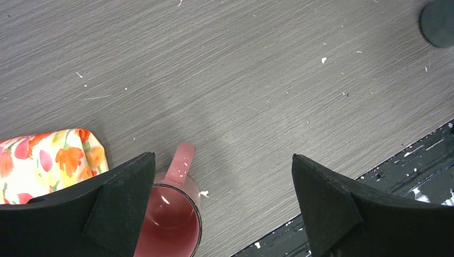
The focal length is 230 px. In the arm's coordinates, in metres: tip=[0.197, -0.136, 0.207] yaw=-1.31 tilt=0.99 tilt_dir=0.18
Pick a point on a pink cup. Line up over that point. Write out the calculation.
Pink cup: pixel (171, 232)
Spot straight below the gripper: (209, 156)
Error right in the image ≈ -0.051 m
Error up in the image ≈ -0.102 m
Image right, in the arm's axes = (cos(yaw), sin(yaw)) = (cos(-1.31), sin(-1.31)) = (0.258, -0.966)
Image up, in the arm's axes = (-sin(yaw), cos(yaw)) = (0.966, 0.258)
Move = error right × image right + error up × image up = -0.051 × (0.258, -0.966) + (-0.102) × (0.966, 0.258) = (-0.112, 0.023) m
New position = tip + move = (0.197, -0.136) + (-0.112, 0.023) = (0.085, -0.113) m
Distance to move = √((-0.112)² + 0.023²) = 0.114 m
Lined up already (within 0.02 m)? 0.114 ≥ 0.02, so no
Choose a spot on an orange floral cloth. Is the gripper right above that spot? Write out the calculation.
Orange floral cloth: pixel (49, 160)
Spot straight below the gripper: (209, 156)
Error right in the image ≈ -0.189 m
Error up in the image ≈ -0.006 m
Image right, in the arm's axes = (cos(yaw), sin(yaw)) = (cos(-1.31), sin(-1.31)) = (0.258, -0.966)
Image up, in the arm's axes = (-sin(yaw), cos(yaw)) = (0.966, 0.258)
Move = error right × image right + error up × image up = -0.189 × (0.258, -0.966) + (-0.006) × (0.966, 0.258) = (-0.055, 0.181) m
New position = tip + move = (0.197, -0.136) + (-0.055, 0.181) = (0.142, 0.045) m
Distance to move = √((-0.055)² + 0.181²) = 0.189 m
Lined up (within 0.02 m)? 0.189 ≥ 0.02, so no
